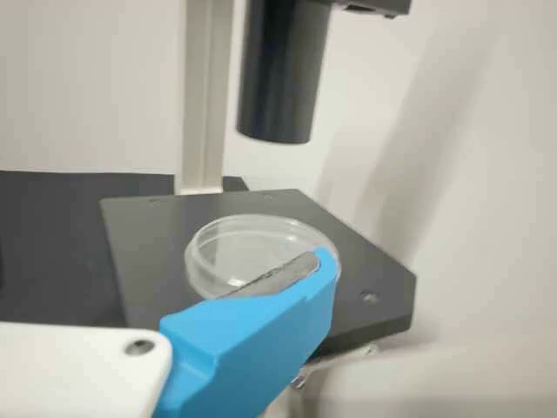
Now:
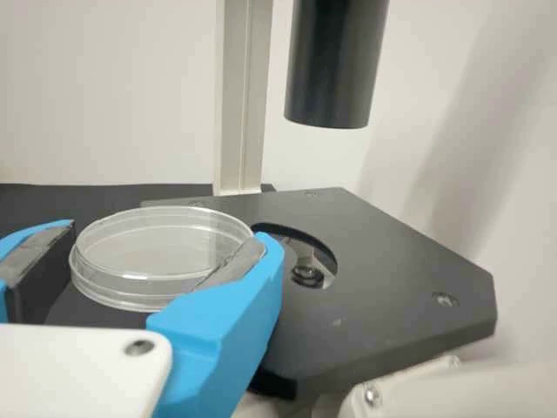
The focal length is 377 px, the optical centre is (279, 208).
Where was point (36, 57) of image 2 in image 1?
out of view
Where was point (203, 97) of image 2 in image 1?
[170, 88]
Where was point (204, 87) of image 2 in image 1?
[171, 77]
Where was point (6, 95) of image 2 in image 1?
out of view
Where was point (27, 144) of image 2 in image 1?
out of view
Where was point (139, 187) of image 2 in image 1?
[103, 176]
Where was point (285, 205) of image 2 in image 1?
[242, 205]
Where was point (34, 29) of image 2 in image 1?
out of view
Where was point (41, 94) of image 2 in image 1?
out of view
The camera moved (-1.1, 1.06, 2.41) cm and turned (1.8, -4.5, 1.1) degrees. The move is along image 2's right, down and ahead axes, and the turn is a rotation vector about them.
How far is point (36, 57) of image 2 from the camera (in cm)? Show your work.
Match in image 1: out of view, so can't triangulate
Estimated depth ≈ 73.7 cm
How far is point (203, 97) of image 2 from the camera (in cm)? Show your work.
Match in image 1: (170, 88)
Lens distortion: small
Without the rotation = (170, 88) rotated by (-1.8, 4.5, -1.1) degrees = (200, 105)
Disparity in y = 105 − 97 = 8 px, too small to triangulate
Estimated depth ≈ 82.3 cm
